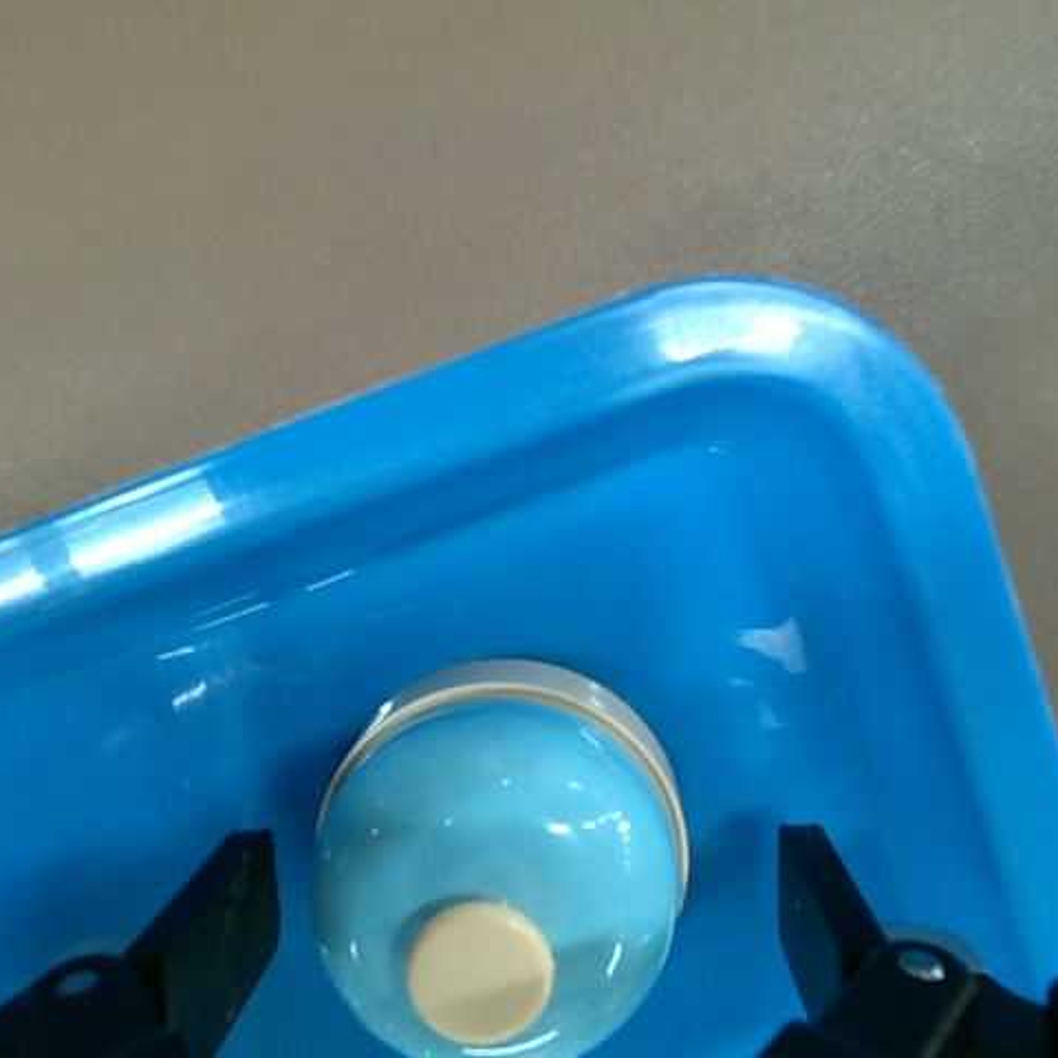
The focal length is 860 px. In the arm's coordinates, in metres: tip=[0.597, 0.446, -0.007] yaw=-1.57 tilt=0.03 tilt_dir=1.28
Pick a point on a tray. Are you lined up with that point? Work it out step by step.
Tray: at (697, 494)
Spot straight below the gripper: (526, 842)
Error right in the picture ≈ 0.032 m
Error up in the picture ≈ 0.067 m
Picture right, in the arm's axes = (cos(yaw), sin(yaw)) = (cos(-1.57), sin(-1.57)) = (0.001, -1.000)
Picture up, in the arm's axes = (-sin(yaw), cos(yaw)) = (1.000, 0.001)
Move = error right × picture right + error up × picture up = 0.032 × (0.001, -1.000) + 0.067 × (1.000, 0.001) = (0.067, -0.032) m
Goal = tip + move = (0.597, 0.446) + (0.067, -0.032) = (0.664, 0.414) m
Length of the move = √(0.067² + (-0.032)²) = 0.074 m
Lined up (within 0.02 m)? 0.074 ≥ 0.02, so no
